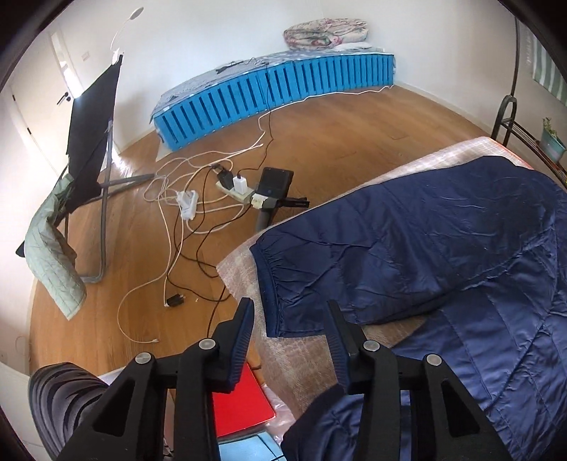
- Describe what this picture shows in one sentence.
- A wide-angle view from above a black gripper shows a dark blue puffy jacket spread on a pale checked mat on a wooden floor, with tangled cables, a black chair and a long blue slatted piece of furniture nearby.
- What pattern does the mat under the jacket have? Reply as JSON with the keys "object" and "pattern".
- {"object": "mat", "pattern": "checked"}
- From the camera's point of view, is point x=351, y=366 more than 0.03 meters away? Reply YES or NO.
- YES.
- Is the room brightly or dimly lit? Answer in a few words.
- Brightly lit
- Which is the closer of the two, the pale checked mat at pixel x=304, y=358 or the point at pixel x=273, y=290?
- The pale checked mat.
